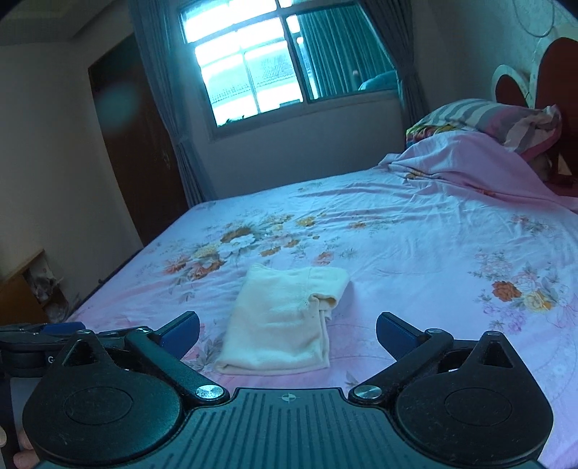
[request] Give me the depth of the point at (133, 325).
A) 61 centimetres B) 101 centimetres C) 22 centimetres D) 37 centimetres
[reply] A)
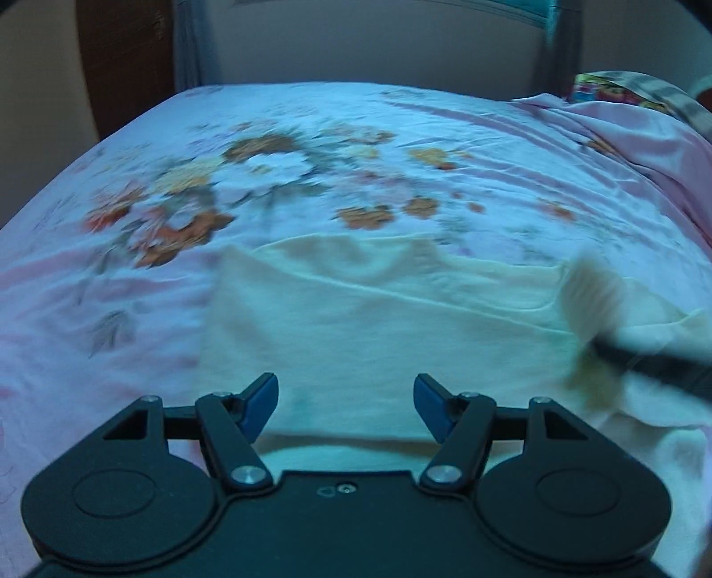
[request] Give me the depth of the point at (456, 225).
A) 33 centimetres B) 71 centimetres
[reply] A)
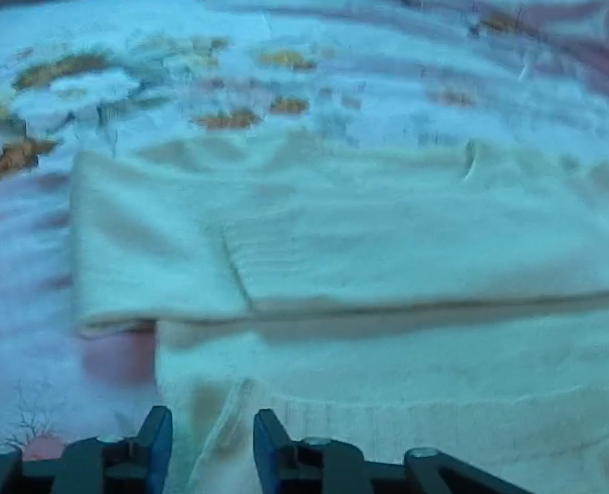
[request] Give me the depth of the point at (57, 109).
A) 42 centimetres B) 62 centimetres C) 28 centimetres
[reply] A)
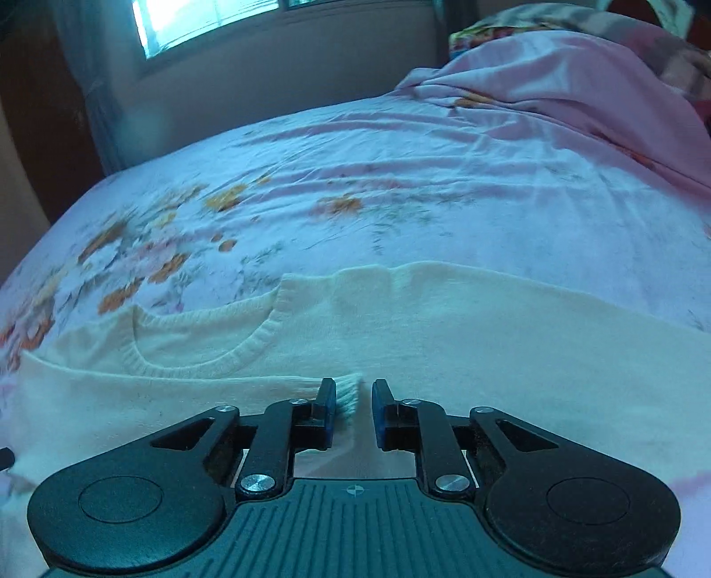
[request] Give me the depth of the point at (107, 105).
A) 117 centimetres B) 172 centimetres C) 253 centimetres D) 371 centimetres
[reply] A)
